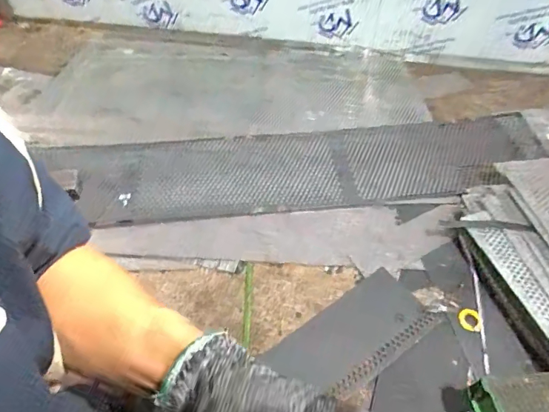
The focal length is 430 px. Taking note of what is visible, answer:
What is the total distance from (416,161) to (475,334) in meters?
0.892

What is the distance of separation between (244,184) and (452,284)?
3.138ft

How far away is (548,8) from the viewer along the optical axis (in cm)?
225.9

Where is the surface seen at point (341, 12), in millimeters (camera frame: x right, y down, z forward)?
(366, -1059, 2351)

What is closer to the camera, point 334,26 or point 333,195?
point 333,195

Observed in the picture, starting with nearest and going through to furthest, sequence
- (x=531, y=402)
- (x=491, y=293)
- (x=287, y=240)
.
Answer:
(x=531, y=402), (x=491, y=293), (x=287, y=240)

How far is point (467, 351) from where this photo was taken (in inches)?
55.69

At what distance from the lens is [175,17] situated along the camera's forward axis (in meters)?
2.661

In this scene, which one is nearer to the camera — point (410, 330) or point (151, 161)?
point (410, 330)

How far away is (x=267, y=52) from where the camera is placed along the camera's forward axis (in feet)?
8.256

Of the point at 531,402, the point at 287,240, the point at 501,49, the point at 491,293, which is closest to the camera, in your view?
the point at 531,402

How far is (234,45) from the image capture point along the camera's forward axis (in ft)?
8.497

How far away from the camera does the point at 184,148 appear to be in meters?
2.086

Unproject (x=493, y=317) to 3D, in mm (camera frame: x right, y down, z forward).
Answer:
(736, 374, 1439)

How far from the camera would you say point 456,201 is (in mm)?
1720

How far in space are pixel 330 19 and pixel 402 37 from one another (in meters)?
0.425

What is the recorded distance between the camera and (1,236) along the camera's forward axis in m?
0.252

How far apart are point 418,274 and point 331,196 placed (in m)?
0.516

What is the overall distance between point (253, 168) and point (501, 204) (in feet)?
3.547

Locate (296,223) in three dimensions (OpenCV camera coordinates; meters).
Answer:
(0.093, 0.073, 1.794)

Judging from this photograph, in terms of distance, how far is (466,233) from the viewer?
5.159 ft

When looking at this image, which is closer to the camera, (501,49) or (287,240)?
(287,240)

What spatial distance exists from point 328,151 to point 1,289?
188.7 cm
